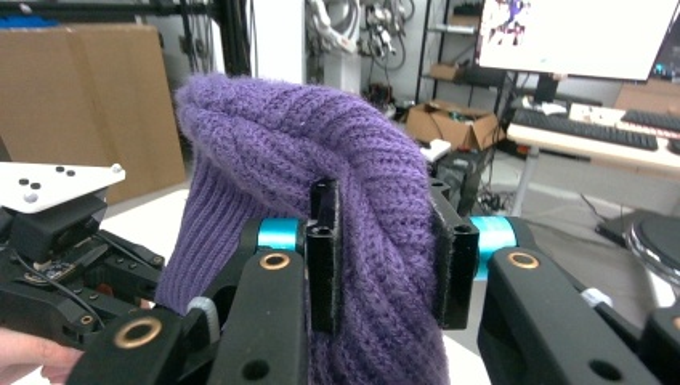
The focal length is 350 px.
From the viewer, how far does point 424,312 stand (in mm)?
83

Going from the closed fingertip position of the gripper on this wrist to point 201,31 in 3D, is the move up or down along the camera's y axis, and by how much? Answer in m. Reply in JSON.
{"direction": "up", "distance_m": 0.649}

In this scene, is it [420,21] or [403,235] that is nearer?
[403,235]

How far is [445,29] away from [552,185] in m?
1.705

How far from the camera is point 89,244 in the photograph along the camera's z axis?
22.6cm

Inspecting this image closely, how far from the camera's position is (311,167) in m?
0.104

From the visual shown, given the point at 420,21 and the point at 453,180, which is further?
the point at 420,21

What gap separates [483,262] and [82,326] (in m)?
0.209

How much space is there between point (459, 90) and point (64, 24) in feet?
9.198

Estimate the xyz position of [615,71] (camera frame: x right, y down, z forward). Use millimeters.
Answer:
(1010, -442, 1271)

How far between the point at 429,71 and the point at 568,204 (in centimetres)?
164.8

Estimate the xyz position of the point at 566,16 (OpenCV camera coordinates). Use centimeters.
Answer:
(84.2, -65.0, 128.4)

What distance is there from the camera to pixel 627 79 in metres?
1.265

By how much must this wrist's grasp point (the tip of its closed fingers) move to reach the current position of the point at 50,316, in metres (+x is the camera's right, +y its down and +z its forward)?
(-0.167, 0.062, 0.077)

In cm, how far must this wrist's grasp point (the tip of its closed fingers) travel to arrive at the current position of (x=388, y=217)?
2.6

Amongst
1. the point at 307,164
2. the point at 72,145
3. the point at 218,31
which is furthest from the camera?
the point at 72,145

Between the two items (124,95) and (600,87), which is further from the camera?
(600,87)

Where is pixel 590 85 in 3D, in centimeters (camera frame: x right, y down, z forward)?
(173.5, -73.2, 239.3)

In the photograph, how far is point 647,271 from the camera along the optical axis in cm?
156.0

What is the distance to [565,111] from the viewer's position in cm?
140.3

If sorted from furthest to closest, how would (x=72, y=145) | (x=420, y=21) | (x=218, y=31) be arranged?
(x=420, y=21) → (x=72, y=145) → (x=218, y=31)

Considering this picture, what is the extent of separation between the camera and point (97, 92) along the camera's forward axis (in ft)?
5.411

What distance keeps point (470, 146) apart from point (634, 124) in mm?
1205

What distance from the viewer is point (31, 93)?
1486mm

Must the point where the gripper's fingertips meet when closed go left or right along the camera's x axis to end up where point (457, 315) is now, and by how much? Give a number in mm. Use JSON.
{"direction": "right", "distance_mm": 19}

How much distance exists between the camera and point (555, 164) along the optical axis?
1.601m

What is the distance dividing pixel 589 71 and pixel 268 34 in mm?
1785
